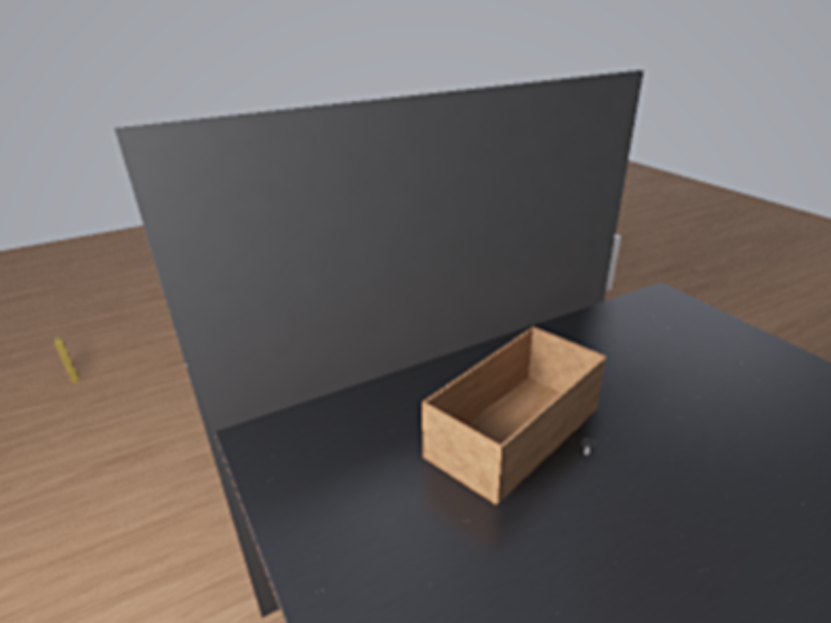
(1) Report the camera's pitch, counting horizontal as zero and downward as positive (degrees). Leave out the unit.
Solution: 29
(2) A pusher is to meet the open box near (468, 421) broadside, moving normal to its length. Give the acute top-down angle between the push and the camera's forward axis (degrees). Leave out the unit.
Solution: 46
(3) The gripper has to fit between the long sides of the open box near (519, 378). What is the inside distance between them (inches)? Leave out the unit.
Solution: 6.4
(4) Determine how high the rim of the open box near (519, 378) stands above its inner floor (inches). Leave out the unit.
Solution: 5.0
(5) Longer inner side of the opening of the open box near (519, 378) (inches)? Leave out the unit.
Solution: 13.1
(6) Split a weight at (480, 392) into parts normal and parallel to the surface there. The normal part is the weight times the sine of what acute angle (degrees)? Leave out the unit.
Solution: 0
